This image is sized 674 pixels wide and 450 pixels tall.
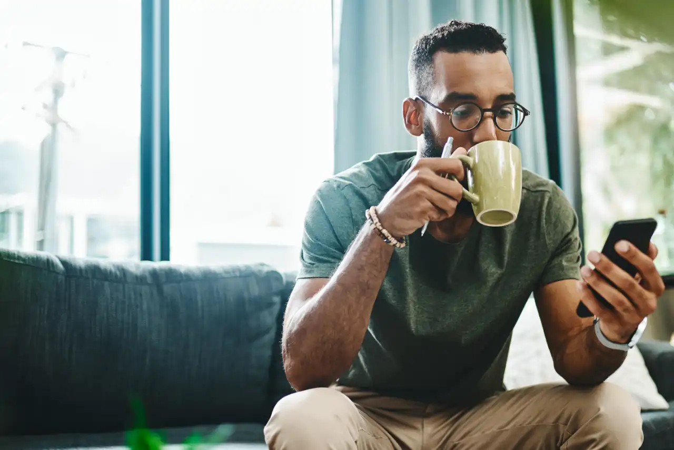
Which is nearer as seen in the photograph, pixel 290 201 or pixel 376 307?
pixel 376 307

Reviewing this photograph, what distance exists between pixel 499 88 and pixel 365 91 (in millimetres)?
1257

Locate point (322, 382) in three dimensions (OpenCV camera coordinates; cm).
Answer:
(-3, 28, 111)

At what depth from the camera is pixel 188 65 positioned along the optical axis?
2.71 m

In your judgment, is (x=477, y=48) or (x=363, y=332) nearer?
(x=363, y=332)

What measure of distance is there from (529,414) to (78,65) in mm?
2232

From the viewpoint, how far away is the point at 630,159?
3.14 m

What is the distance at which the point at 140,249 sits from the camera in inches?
96.3

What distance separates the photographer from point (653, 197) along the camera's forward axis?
3.12 metres

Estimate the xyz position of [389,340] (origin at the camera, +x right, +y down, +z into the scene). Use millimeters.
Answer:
(108, 235, 1273)

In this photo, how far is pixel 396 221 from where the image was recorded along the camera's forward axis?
1060mm

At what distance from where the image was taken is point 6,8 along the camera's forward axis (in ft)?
7.97

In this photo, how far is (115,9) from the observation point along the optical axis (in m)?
2.59

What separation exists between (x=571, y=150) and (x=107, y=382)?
2.44 metres

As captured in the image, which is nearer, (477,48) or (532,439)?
(532,439)

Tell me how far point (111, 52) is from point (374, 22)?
1097 mm

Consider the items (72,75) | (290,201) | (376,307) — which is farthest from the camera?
(290,201)

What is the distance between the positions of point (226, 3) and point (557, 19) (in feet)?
5.39

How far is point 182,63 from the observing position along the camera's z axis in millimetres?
2693

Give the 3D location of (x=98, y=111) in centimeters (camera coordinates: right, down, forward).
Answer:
(-99, -47, 258)

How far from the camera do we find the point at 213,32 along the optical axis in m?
2.81

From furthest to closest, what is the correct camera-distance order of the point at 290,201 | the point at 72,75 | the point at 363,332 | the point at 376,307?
the point at 290,201 → the point at 72,75 → the point at 376,307 → the point at 363,332

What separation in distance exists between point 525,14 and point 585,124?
0.63 metres
